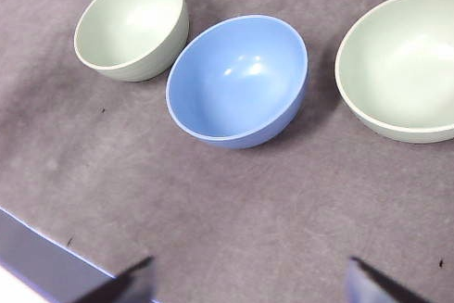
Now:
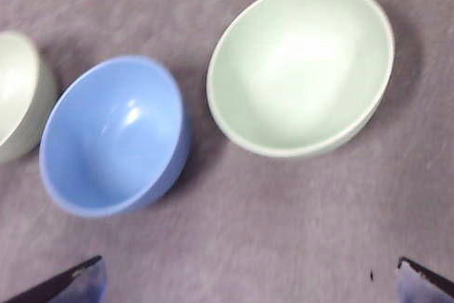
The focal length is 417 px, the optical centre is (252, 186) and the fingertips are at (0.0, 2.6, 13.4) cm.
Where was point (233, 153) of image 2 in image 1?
[334, 125]
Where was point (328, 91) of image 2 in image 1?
[442, 92]
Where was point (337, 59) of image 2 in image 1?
out of view
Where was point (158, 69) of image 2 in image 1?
[294, 33]
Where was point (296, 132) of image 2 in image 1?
[403, 119]
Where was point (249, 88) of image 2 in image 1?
[369, 70]
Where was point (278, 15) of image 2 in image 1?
[416, 13]
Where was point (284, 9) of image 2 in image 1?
[423, 10]
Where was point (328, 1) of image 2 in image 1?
out of view
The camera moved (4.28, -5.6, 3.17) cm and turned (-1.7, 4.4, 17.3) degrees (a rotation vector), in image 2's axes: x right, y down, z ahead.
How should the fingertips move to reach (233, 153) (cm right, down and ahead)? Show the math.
Same point in image 1: (334, 125)
Lens distortion: small
Corrected for the turn = (334, 125) rotated by (1.7, -4.4, -17.3) degrees = (279, 96)
Parallax in y = 96 - 153 = -57 px
Pixels from centre = 96 - 186 = -90 px
Depth = (focal length * move down - pixels from centre * move ahead) / parallax = (417 * (-5.6) - (-90) * 3.17) / (-57) = (-2335.2 - (-285.3)) / (-57) = -2049.9 / (-57) = 36.0 cm
Right of the camera = (x - centre x) * depth / focal length = (233 - 252) * 36.0 / 417 = -1.6 cm
Down from the camera = (y - centre y) * depth / focal length = (153 - 186) * 36.0 / 417 = -2.8 cm
Offset = (right, down, depth) - fingertips = (-1.6, -2.8, 36.0) - (0.0, 2.6, 13.4) = (-1.6, -5.4, 22.6) cm
Between the fingers? no
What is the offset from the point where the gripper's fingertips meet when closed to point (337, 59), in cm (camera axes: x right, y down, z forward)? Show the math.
Same point in image 1: out of view, so can't triangulate
Estimated depth ~ 34.6 cm
Right of the camera = (x - centre x) * depth / focal length = (337 - 252) * 34.6 / 417 = 7.1 cm
Down from the camera = (y - centre y) * depth / focal length = (59 - 186) * 34.6 / 417 = -10.5 cm
Offset = (right, down, depth) - fingertips = (7.1, -10.5, 34.6) - (0.0, 2.6, 13.4) = (7.1, -13.1, 21.2) cm
Between the fingers? no
